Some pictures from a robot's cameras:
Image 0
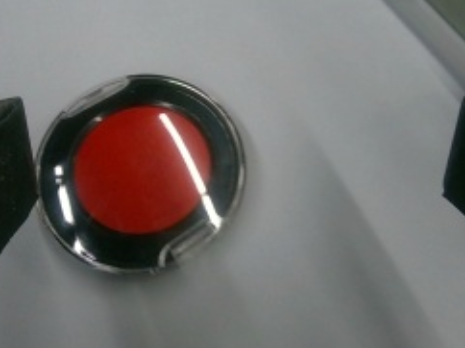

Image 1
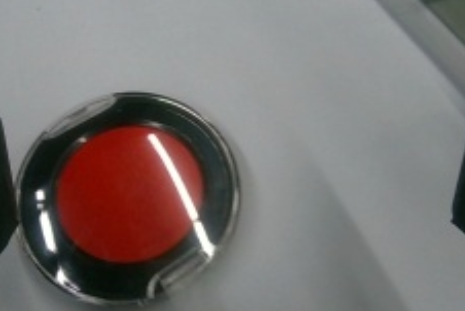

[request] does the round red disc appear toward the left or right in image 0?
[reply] left
